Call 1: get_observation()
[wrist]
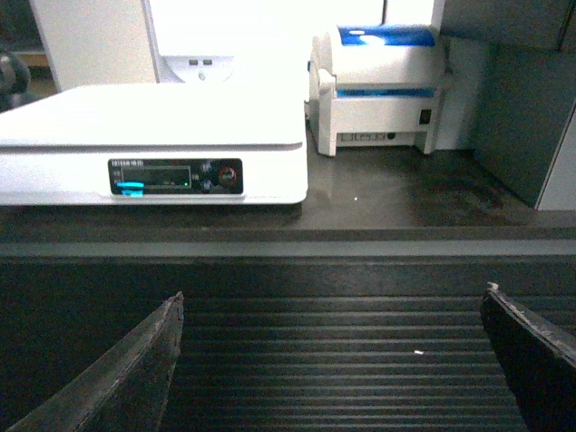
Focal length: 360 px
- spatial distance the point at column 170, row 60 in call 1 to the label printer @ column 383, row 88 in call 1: 0.364 m.
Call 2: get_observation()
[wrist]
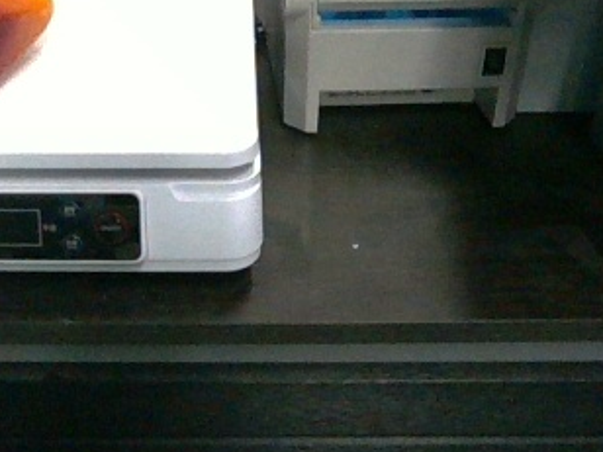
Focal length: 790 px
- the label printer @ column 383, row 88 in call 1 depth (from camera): 0.493 m.
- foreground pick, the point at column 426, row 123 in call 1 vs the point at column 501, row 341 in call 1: The point at column 501, row 341 in call 1.
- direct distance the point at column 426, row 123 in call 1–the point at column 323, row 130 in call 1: 0.144 m.
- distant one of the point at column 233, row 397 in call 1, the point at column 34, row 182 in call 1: The point at column 233, row 397 in call 1.
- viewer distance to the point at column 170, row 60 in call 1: 0.629 m.
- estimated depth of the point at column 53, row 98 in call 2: 0.423 m.
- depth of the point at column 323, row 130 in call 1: 0.527 m.
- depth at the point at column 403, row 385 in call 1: 0.457 m.
